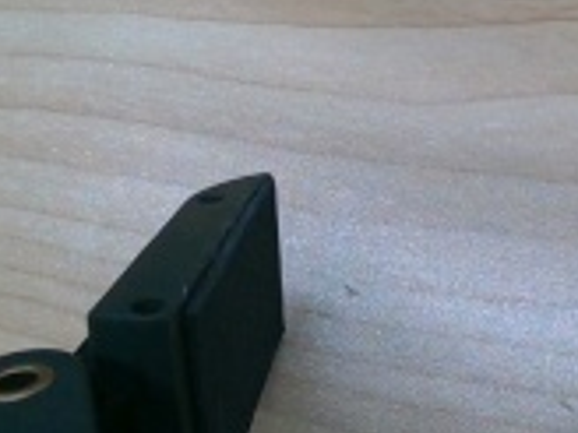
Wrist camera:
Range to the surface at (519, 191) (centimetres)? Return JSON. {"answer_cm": 11.3}
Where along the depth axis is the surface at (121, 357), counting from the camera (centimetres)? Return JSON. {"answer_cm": 6.9}
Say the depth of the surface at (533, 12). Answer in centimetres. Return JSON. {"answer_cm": 13.0}
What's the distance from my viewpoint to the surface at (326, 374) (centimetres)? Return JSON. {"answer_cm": 10.5}
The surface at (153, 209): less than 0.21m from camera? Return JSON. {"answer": true}
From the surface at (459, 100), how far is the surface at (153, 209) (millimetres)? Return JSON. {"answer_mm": 51}
